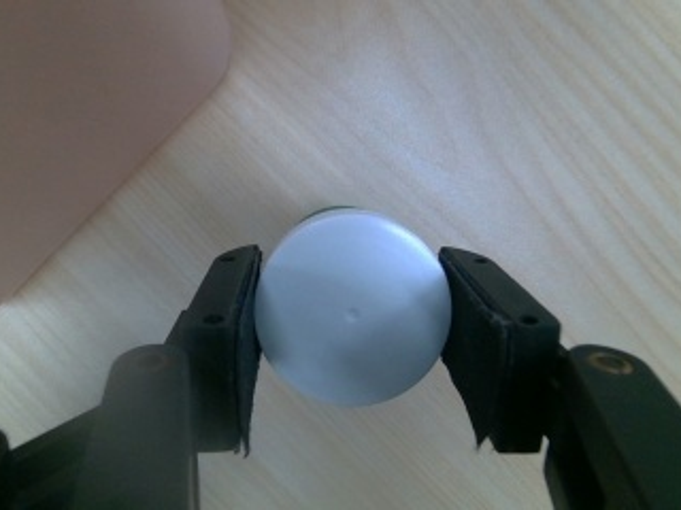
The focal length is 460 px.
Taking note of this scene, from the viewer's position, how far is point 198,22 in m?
0.116

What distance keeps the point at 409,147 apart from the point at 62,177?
4.41 inches

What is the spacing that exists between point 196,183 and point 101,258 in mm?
47

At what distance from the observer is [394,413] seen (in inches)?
7.18

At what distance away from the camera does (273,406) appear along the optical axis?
18.0 cm

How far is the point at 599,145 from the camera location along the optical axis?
0.560ft

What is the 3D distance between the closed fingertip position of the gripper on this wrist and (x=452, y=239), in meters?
0.074

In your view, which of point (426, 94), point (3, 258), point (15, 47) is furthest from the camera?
point (426, 94)

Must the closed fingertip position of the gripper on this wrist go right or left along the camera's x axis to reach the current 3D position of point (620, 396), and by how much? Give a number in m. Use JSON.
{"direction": "right", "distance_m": 0.035}

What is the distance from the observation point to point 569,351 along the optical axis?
0.071m

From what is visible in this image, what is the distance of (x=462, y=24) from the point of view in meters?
0.163

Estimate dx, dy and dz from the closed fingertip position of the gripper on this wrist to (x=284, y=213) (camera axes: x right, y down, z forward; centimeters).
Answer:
(-2.2, -2.2, 5.7)

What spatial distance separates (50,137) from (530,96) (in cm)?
15.1

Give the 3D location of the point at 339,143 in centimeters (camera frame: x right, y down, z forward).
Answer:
(-0.1, -4.0, 16.7)

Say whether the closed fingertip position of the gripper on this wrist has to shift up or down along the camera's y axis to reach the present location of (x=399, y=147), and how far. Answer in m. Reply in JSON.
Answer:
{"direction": "up", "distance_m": 0.045}

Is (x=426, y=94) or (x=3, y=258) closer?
(x=3, y=258)

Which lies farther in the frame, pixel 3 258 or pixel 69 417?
pixel 69 417

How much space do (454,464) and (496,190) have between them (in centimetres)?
10.8

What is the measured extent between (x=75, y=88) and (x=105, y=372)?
0.124 m

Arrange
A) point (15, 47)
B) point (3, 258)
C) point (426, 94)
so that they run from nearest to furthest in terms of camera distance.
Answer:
point (15, 47) < point (3, 258) < point (426, 94)

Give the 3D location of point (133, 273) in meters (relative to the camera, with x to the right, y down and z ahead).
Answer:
(-0.079, 0.007, 0.170)

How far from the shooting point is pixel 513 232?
0.174 m

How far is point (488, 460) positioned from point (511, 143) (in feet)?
0.402

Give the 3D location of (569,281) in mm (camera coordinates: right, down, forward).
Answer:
(85, 10, 177)

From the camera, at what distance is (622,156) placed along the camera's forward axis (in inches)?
6.75

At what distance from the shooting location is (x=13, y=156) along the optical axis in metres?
0.091
